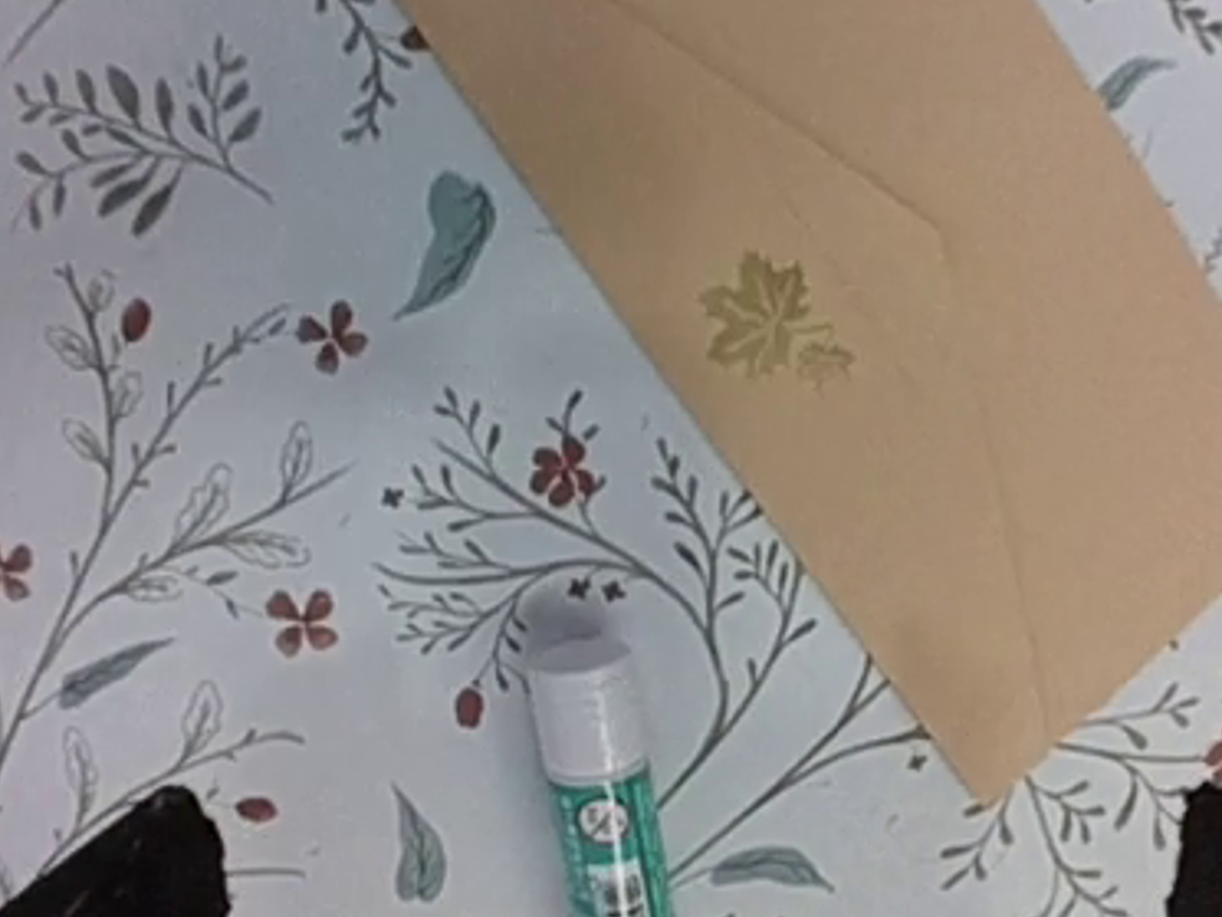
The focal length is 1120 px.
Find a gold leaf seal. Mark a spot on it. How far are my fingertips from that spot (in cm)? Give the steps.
Where the fingertips would meet: at (700, 863), depth ≈ 9.4 cm
Gold leaf seal: at (773, 323), depth ≈ 21.2 cm
Ahead = object depth − fingertip depth = 21.2 − 9.4 = 11.8 cm
Right of the fingertips ≈ 1.4 cm
Down from the fingertips ≈ -4.7 cm
Distance = √(ahead² + right² + down²) = √(11.8² + 1.4² + (-4.7)²) = 12.8 cm
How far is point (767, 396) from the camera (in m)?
0.212
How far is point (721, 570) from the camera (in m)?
0.212
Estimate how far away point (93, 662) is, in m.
0.189
